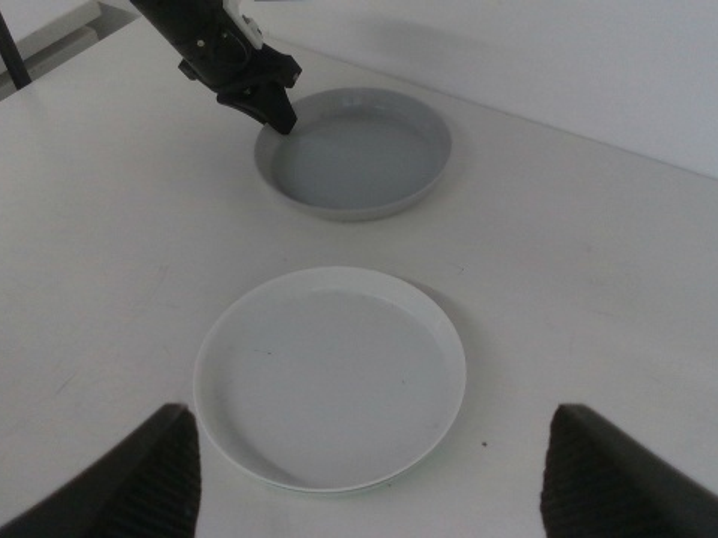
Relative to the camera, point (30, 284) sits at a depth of 550 millimeters.
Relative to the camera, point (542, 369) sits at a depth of 476 millimeters.
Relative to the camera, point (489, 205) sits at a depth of 590 millimeters.
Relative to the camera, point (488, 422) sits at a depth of 450 millimeters.
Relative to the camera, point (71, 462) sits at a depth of 440 millimeters.
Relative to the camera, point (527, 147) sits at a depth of 640 millimeters.
